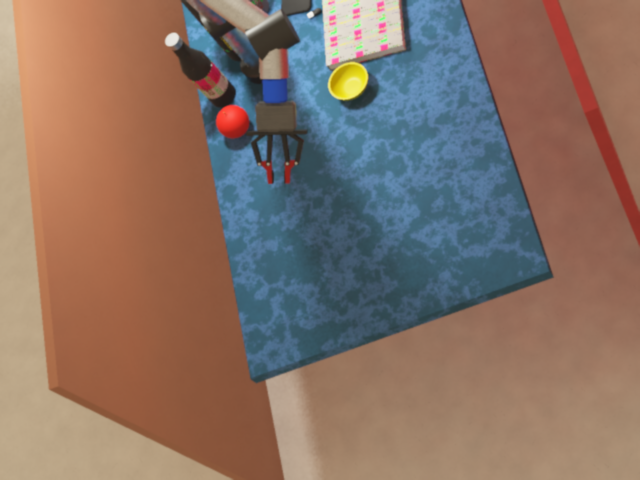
**Which is farther from the spot the photo was taken from, the bottle near column 202, row 72 or the surface at column 185, row 91?**
The surface at column 185, row 91.

**Which is farther from the spot the photo was taken from, the surface at column 354, row 85 or the surface at column 495, row 420?**
The surface at column 495, row 420.

**Which is farther from the spot the photo was taken from, the bowl near column 348, row 81 or the surface at column 169, row 57?**
The surface at column 169, row 57.

**How far away does the surface at column 229, row 132 sit from the point where this was shot? Answer in metres.**
2.49 m.

**Estimate the distance between the camera and the surface at column 329, row 51. Answer in metres.**
2.50 m.

**How far into the scene is the surface at column 363, row 6, counting from the camera? Answer in metres.**
2.51 m.

